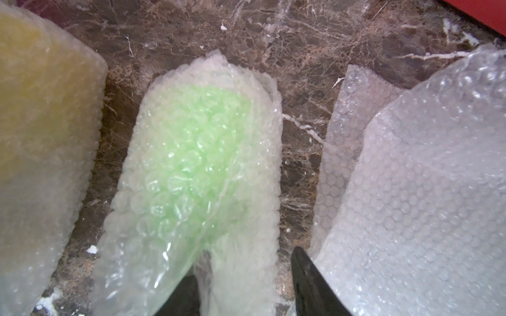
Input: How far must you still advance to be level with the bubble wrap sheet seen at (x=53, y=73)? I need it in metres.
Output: Approx. 0.073 metres.
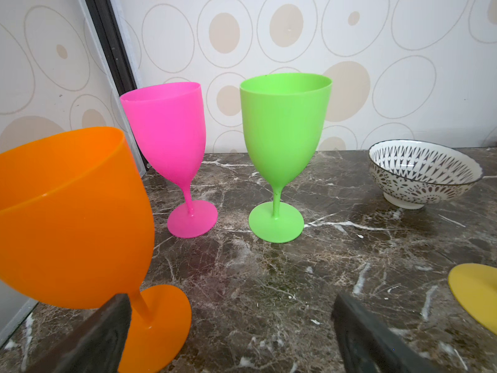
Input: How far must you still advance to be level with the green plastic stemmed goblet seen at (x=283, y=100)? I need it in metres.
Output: Approx. 0.111 metres.
